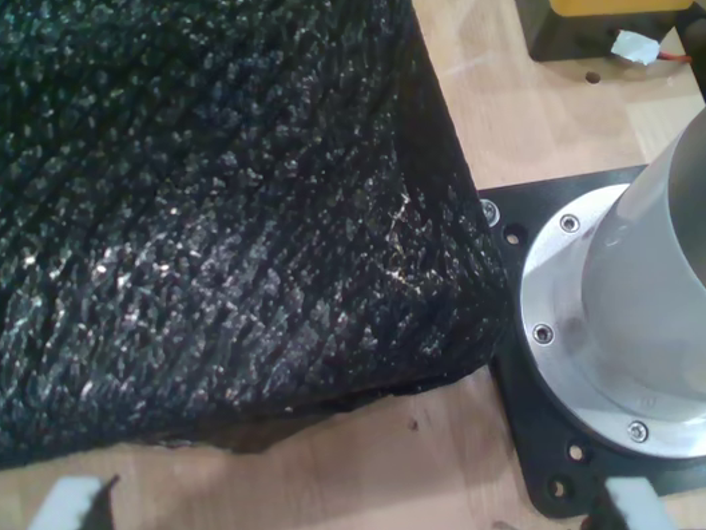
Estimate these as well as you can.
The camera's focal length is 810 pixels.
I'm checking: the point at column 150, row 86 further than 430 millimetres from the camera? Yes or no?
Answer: no
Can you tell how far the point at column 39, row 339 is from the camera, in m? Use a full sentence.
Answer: Seen from the camera, the point at column 39, row 339 lies at a depth of 0.233 metres.
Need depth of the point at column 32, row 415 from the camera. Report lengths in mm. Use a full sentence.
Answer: The point at column 32, row 415 is at a depth of 228 millimetres.
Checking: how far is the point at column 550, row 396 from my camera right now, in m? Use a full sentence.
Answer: The distance from the camera to the point at column 550, row 396 is 0.334 metres.
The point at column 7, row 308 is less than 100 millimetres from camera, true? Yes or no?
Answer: no
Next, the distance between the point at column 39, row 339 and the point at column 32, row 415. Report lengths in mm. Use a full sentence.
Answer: The real-world distance between the point at column 39, row 339 and the point at column 32, row 415 is approximately 21 millimetres.
